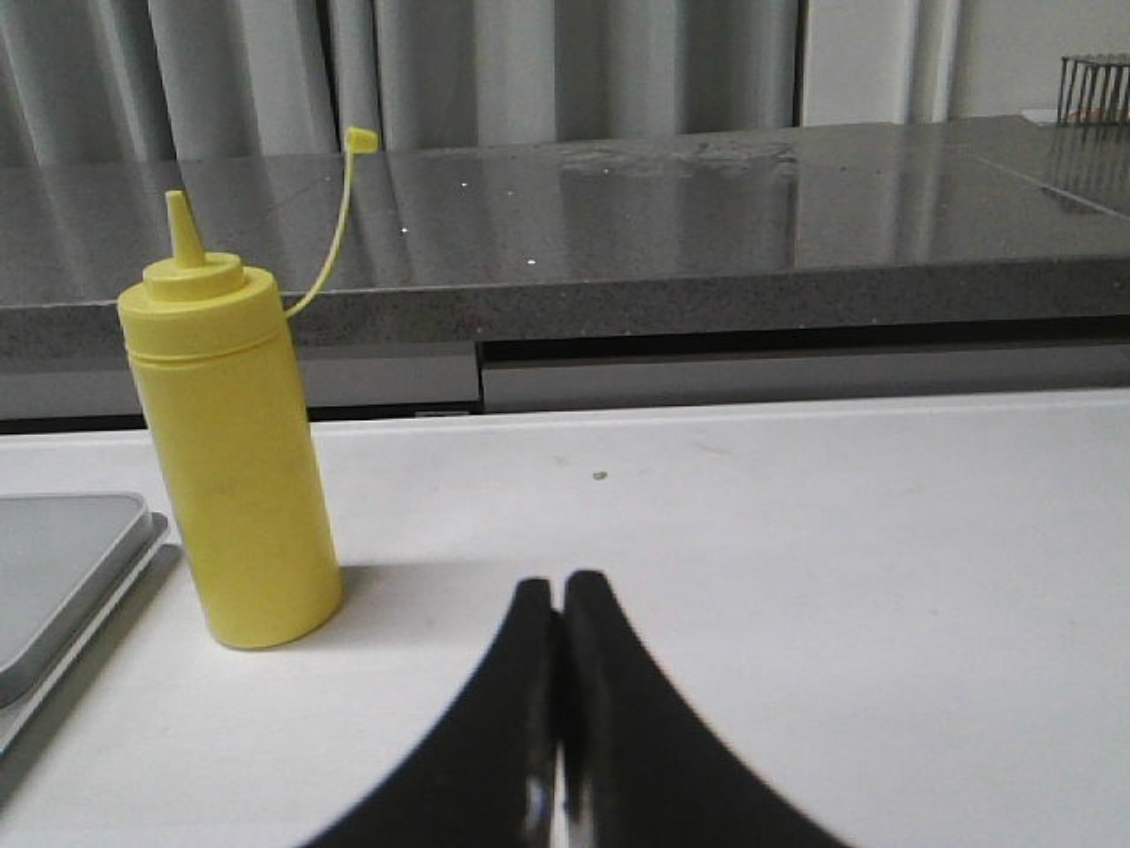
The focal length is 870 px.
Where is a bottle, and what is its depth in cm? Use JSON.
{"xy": [214, 366], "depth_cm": 33.7}
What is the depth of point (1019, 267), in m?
0.545
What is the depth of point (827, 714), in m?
0.344
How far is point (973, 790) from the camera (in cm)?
30.8
